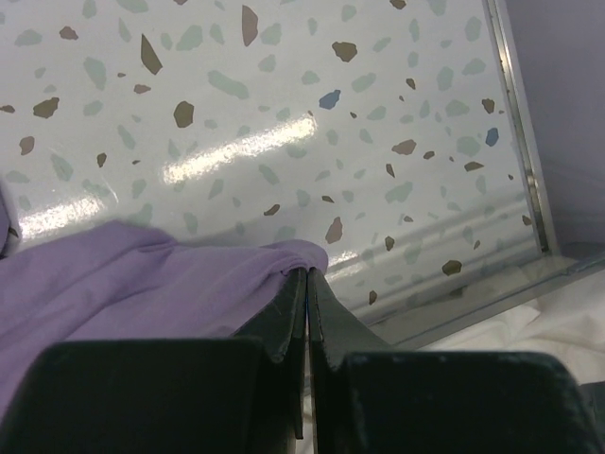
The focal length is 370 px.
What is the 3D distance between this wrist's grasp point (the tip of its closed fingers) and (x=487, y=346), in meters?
0.12

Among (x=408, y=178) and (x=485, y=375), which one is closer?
(x=485, y=375)

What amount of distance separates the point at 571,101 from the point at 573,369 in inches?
8.66

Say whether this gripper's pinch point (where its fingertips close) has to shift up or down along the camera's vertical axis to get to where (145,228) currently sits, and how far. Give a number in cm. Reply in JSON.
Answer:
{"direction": "up", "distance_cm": 2.1}

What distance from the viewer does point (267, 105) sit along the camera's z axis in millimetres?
281

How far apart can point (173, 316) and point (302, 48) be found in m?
0.23

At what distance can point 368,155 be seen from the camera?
0.30m

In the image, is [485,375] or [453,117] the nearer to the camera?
[485,375]

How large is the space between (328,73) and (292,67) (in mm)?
28

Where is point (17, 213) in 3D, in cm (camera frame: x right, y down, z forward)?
(-20.8, -1.4, 26.1)

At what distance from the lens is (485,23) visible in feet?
0.99

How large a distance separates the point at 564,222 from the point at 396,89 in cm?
21.0

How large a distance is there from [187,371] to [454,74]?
332 millimetres

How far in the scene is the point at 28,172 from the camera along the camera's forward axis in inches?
10.17

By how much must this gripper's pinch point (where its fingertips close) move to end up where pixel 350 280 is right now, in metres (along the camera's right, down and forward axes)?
(0.035, 0.022, 0.165)

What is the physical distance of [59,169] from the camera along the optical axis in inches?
10.30

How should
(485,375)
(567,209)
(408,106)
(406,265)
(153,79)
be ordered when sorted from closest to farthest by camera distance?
(485,375) < (153,79) < (408,106) < (406,265) < (567,209)

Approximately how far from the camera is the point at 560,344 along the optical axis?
27.8cm

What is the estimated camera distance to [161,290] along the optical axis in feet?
0.94

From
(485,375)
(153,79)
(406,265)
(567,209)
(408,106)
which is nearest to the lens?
(485,375)

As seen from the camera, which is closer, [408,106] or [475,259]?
[408,106]

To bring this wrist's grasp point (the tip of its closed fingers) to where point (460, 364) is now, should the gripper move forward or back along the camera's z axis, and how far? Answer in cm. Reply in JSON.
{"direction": "back", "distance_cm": 11.7}

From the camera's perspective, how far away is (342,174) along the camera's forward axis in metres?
0.30

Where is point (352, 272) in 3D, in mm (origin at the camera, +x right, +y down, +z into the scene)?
(35, 34, 314)

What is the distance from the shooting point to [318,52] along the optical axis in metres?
0.28

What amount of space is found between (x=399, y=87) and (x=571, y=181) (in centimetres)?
18.5

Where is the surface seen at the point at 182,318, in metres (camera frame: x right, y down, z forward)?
(-0.097, 0.065, 0.284)
